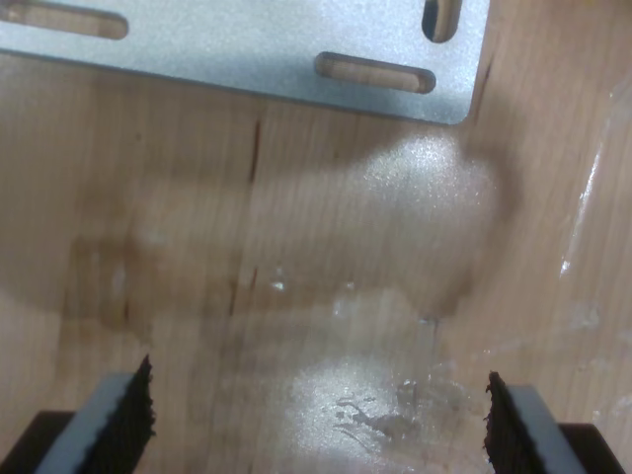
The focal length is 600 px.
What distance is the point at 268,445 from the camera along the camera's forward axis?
0.570 ft

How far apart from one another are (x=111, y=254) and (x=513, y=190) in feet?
0.361

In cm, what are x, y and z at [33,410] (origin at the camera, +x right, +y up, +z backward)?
(-7.9, -4.8, -16.5)

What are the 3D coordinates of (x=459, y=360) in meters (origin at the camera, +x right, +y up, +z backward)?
(0.039, -0.037, -0.175)

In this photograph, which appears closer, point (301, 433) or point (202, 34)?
point (202, 34)

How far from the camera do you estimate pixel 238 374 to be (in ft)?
0.554

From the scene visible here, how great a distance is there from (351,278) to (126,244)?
0.199 feet

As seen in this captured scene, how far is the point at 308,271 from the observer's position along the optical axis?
165 millimetres

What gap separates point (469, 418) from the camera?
17.8cm

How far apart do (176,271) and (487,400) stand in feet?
0.318

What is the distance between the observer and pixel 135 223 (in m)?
0.158

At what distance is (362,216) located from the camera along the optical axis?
0.537ft

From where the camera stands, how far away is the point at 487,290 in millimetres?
171

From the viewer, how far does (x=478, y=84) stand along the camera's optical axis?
160 mm

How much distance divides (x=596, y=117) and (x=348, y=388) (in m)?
0.102

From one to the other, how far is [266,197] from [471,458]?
0.324ft

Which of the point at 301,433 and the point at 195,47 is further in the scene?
the point at 301,433

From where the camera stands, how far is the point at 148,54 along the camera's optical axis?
0.148m

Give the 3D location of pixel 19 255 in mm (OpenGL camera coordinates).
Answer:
(-79, -5, -157)
